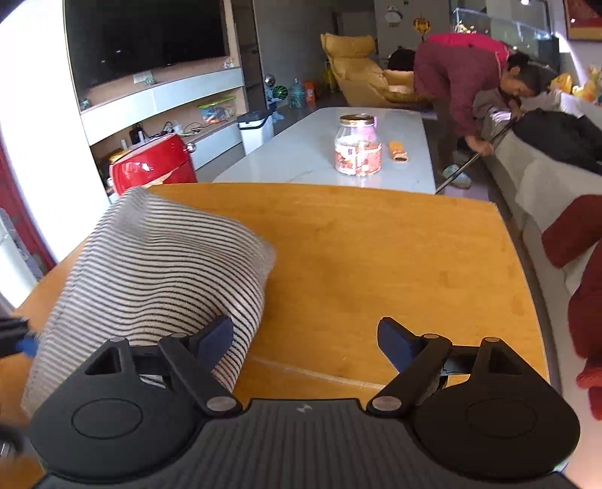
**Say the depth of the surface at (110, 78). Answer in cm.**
120.2

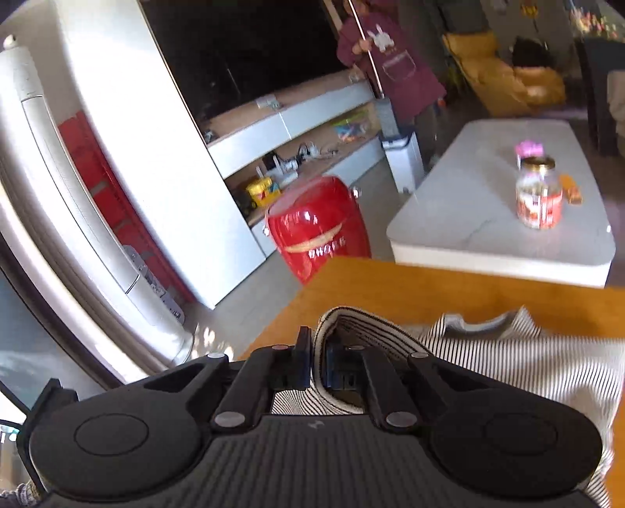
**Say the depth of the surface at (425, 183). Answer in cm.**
88.9

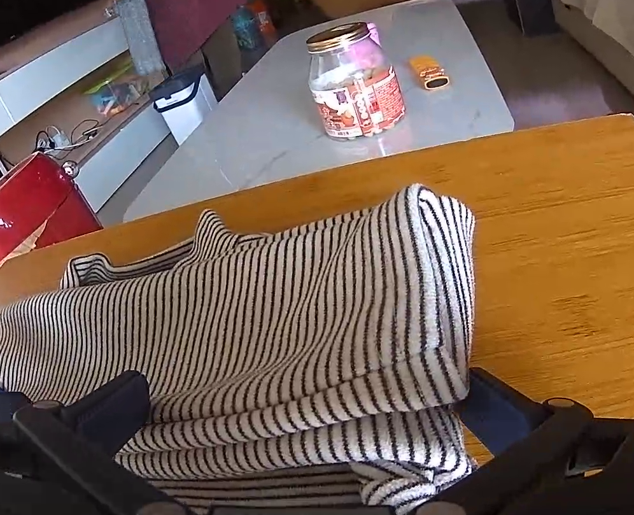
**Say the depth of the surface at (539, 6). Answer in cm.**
181.1

